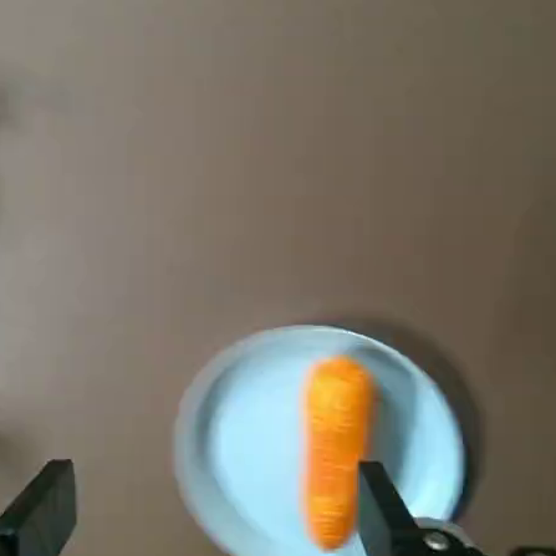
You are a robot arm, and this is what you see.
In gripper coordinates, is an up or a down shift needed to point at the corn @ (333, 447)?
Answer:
down
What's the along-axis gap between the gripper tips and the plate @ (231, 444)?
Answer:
181 millimetres
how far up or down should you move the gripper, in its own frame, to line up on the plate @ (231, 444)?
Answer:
down by 72 millimetres
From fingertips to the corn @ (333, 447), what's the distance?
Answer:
154 millimetres
